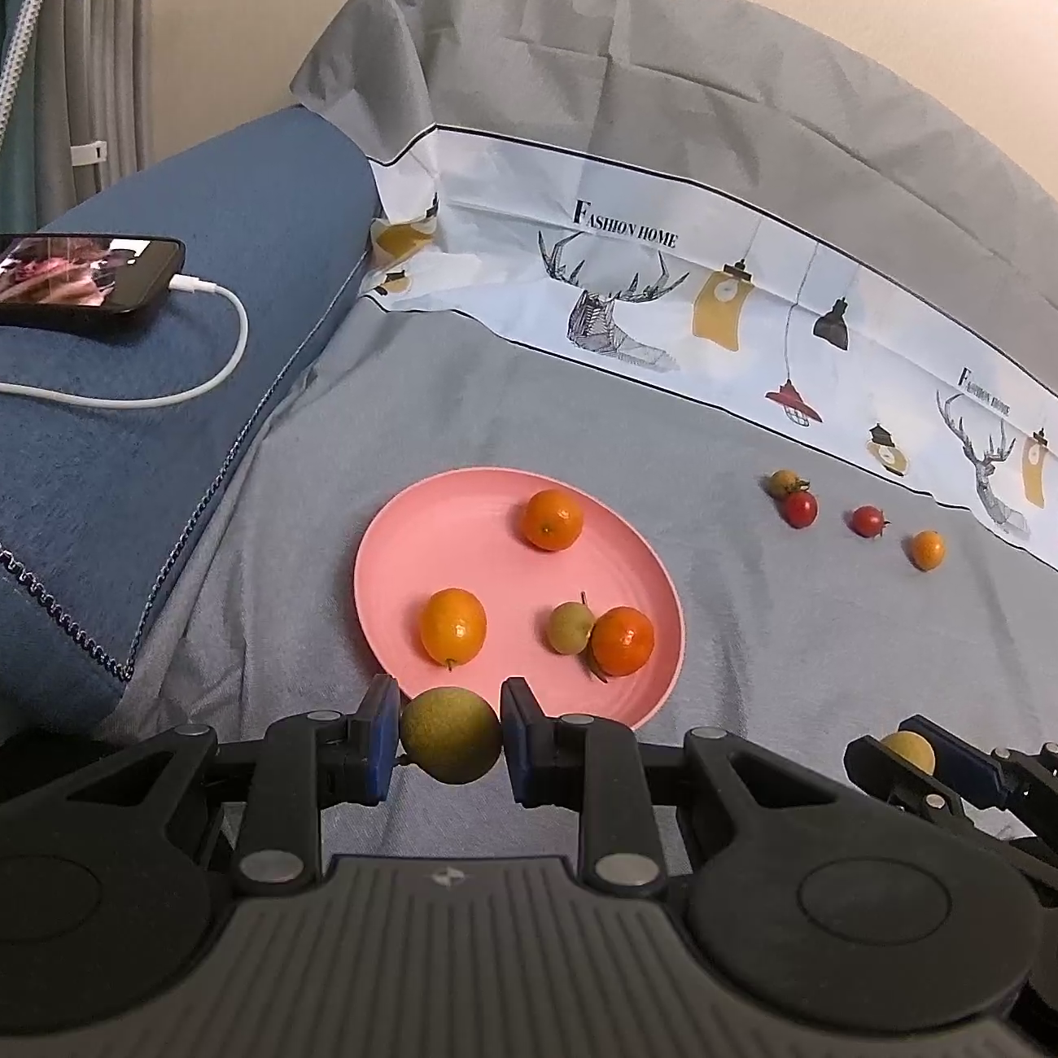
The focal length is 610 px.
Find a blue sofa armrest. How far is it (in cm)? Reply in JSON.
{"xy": [63, 456], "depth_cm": 20.1}
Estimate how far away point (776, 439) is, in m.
0.540
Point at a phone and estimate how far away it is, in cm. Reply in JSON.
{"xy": [38, 281], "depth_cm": 21.5}
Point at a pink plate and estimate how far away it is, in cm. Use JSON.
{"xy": [469, 522], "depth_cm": 38.7}
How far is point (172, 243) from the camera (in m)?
0.254
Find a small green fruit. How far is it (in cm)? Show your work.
Location: (569, 627)
Endpoints: (547, 640), (594, 616)
Span in pixels = √((594 - 547)² + (640 - 616)²) = 53 px
Physical span ≈ 2.9 cm
Depth = focal length × physical span / span in pixels = 610 × 2.9 / 53 = 33.4 cm
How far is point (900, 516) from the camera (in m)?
0.506
